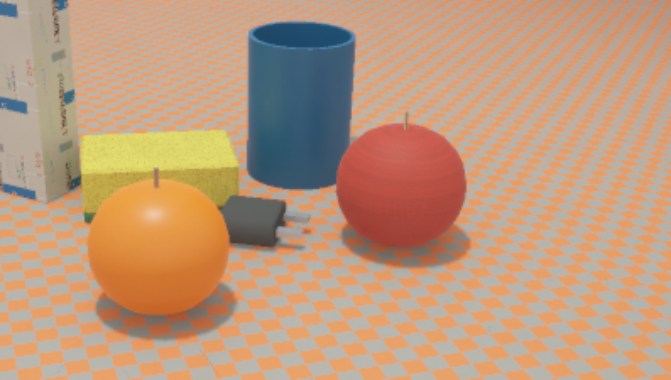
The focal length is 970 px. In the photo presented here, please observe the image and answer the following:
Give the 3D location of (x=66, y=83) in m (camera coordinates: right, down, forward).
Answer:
(-0.167, -0.066, 0.599)

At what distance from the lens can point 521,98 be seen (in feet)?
2.76

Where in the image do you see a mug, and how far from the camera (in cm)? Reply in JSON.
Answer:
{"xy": [298, 103], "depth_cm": 61.8}

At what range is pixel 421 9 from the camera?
44.40 inches

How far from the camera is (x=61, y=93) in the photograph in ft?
1.96

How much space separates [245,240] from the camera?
558 mm

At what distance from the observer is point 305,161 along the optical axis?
2.080 ft

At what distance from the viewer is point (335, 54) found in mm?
614

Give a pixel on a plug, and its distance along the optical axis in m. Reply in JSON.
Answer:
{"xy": [261, 220], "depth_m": 0.557}

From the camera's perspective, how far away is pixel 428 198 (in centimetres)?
53.4

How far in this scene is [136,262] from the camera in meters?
0.45

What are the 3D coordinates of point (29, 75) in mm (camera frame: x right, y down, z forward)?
(-181, -68, 572)
